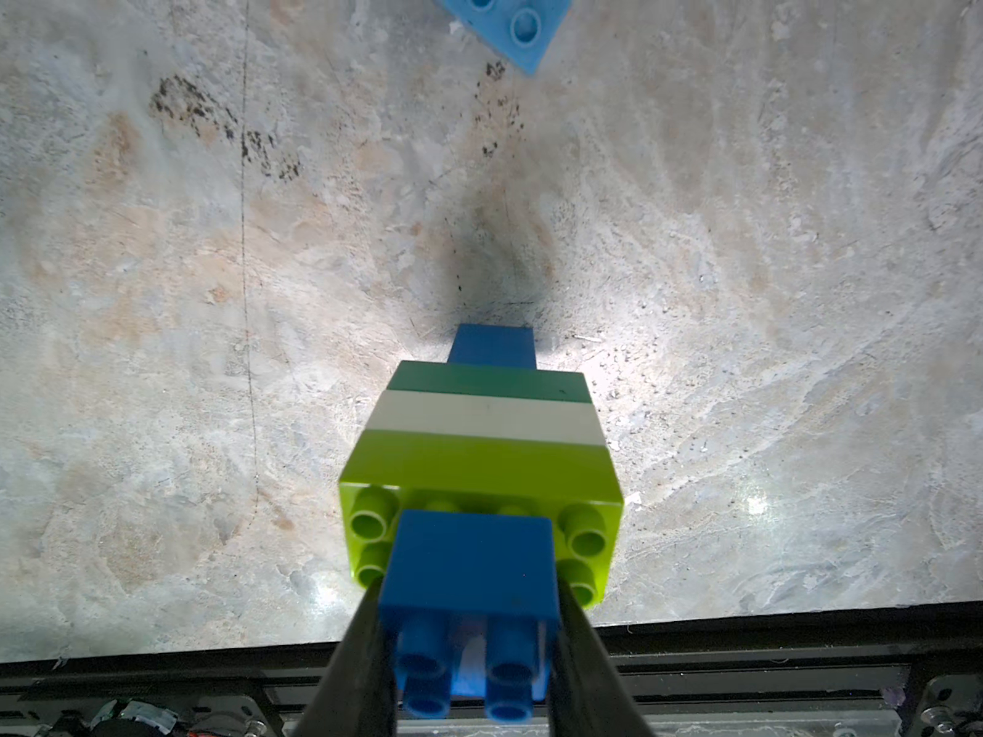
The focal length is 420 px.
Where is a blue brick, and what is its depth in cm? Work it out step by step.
Position in the image: (468, 596)
Opposite edges: (380, 611), (558, 622)
Span in the image = √((558 - 380)² + (622 - 611)²) = 178 px
Actual span ≈ 3.1 cm
Distance = focal length × actual span / span in the image = 420 × 3.1 / 178 = 7.3 cm
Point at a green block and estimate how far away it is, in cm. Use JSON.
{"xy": [407, 471], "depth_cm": 9.4}
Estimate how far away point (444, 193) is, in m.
0.16
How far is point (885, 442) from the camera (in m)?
0.18
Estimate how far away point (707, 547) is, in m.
0.22
